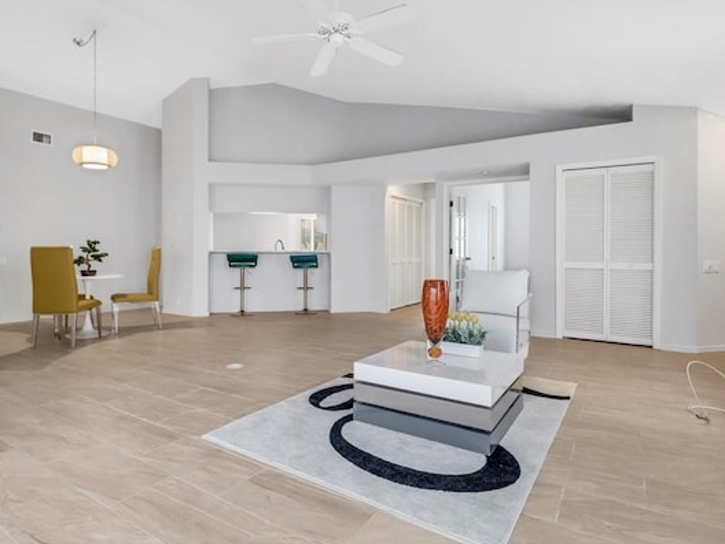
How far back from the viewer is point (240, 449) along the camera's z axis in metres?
2.39

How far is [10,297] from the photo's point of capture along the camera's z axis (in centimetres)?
655

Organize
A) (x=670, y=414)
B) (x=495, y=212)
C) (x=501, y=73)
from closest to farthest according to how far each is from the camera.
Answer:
(x=670, y=414)
(x=501, y=73)
(x=495, y=212)

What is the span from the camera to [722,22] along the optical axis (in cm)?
344

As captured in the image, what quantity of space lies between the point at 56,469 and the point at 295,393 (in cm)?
163

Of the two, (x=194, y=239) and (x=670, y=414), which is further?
(x=194, y=239)

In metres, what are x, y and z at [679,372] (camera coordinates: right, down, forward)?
(2.91, 0.93, 4.27)

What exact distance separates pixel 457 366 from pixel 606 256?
3.83 m

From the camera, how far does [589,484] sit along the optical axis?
216 cm

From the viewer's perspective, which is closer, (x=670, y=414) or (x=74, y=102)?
(x=670, y=414)

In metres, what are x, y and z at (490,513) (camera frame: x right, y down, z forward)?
(0.53, 1.01, 1.89)

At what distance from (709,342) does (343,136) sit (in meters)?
6.19

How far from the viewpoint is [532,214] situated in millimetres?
6048

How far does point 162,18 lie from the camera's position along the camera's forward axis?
541cm

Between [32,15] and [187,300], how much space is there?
4410mm

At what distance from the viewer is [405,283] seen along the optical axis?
9.20 metres

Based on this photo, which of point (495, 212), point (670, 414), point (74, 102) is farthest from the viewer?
point (495, 212)

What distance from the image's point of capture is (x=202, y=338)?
5544mm

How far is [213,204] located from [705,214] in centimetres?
700

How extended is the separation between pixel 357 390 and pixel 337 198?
5688mm

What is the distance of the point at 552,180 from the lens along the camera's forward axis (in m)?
5.90

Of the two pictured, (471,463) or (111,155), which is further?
(111,155)

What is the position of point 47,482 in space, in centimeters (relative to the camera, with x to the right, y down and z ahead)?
(-149, 99, 200)
